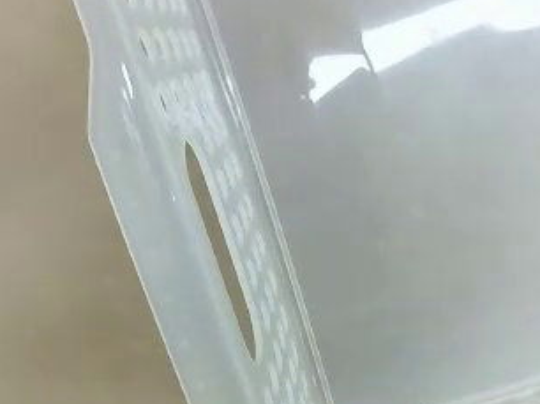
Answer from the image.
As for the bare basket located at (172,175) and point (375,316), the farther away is point (375,316).
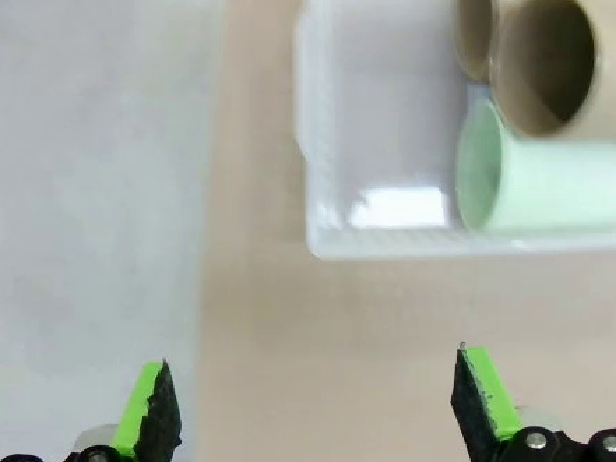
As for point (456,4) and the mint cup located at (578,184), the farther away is point (456,4).
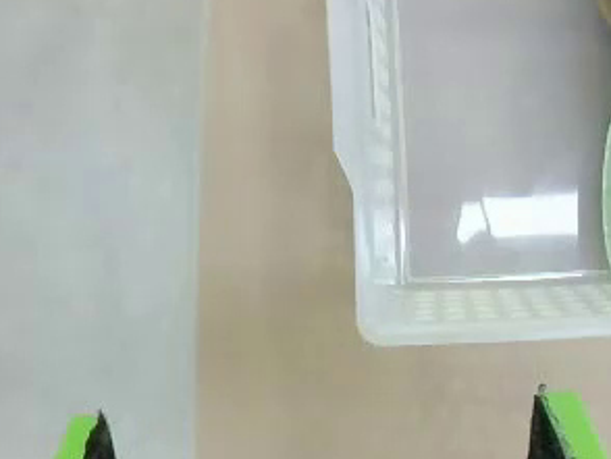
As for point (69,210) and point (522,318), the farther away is point (69,210).
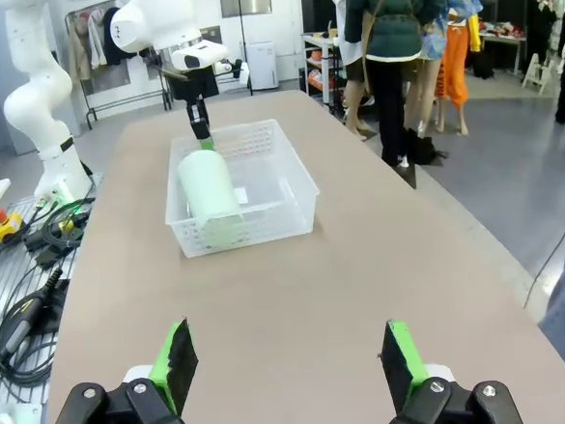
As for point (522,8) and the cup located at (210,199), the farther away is point (522,8).
